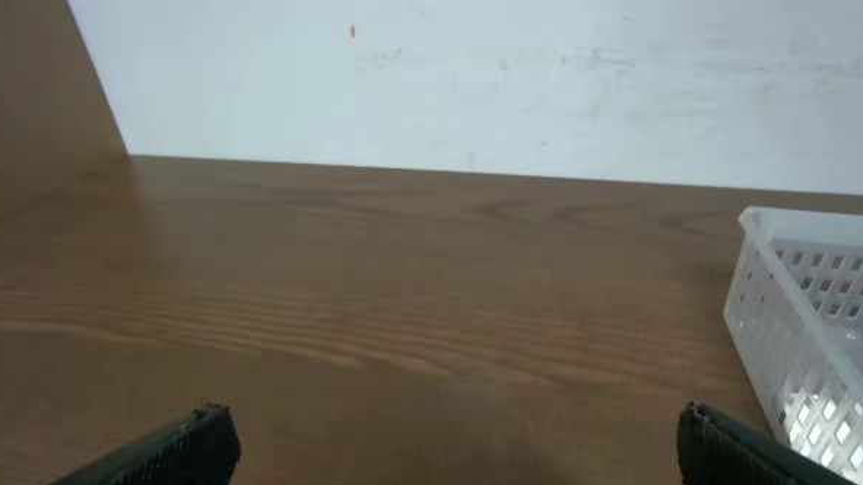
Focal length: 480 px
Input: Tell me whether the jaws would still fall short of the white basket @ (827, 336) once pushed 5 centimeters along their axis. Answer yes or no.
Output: Yes
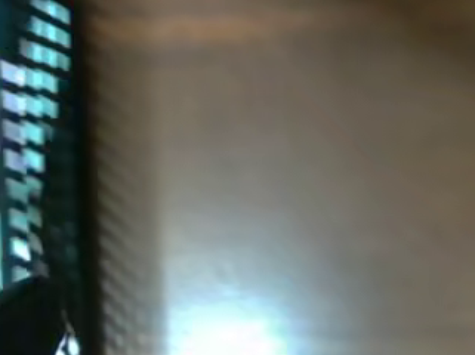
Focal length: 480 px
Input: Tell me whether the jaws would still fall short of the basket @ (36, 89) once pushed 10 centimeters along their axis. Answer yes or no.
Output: Yes
